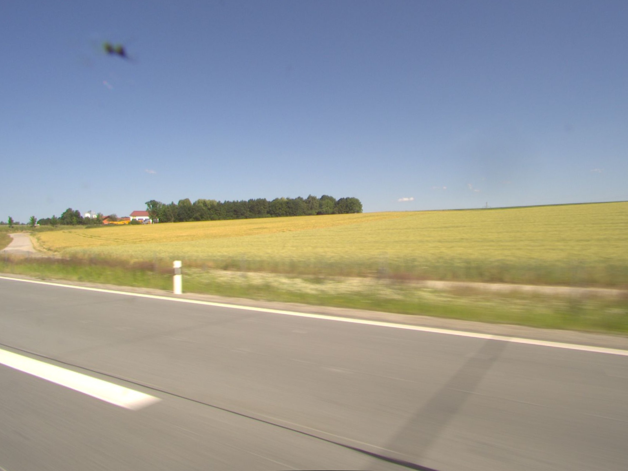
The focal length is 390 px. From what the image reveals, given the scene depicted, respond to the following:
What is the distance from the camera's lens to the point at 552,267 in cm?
1958

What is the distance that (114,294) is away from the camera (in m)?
12.2

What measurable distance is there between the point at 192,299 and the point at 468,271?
16.8m

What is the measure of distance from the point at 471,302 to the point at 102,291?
11.8 m

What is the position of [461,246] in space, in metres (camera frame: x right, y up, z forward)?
(12.19, -0.86, 31.49)

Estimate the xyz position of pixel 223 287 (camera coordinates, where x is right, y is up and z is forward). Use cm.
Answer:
(-328, -184, 1404)

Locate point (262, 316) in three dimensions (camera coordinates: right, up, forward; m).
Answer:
(-1.10, -1.67, 8.25)

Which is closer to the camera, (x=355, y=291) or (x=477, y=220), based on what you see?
(x=355, y=291)

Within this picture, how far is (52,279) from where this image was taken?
59.1ft

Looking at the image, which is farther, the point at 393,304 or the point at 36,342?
the point at 393,304

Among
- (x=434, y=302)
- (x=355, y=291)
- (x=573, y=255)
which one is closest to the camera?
(x=434, y=302)

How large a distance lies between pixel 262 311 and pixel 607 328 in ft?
23.6

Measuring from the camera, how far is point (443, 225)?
217ft

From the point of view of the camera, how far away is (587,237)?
1357 inches

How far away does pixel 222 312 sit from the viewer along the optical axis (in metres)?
8.89

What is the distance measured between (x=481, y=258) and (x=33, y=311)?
20992mm

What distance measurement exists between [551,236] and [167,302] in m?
38.2

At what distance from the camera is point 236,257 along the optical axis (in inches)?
1302

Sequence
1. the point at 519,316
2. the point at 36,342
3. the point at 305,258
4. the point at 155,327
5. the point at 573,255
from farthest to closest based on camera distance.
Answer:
the point at 305,258 → the point at 573,255 → the point at 519,316 → the point at 155,327 → the point at 36,342

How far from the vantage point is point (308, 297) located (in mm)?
11452

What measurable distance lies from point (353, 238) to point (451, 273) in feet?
93.7

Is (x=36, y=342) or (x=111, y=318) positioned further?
(x=111, y=318)

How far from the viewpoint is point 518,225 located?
5638 cm
